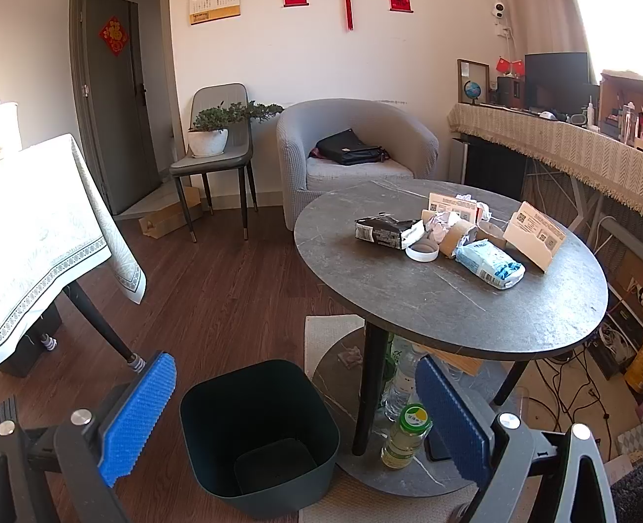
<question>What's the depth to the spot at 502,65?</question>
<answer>Roughly 140 cm</answer>
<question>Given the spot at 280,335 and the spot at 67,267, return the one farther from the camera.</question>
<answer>The spot at 280,335</answer>
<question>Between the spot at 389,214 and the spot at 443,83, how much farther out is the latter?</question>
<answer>Roughly 110 cm</answer>
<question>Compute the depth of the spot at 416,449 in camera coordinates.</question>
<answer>Roughly 40 cm</answer>
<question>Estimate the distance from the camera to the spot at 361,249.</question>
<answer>Roughly 36 cm</answer>
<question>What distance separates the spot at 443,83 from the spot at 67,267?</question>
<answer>Roughly 204 cm</answer>
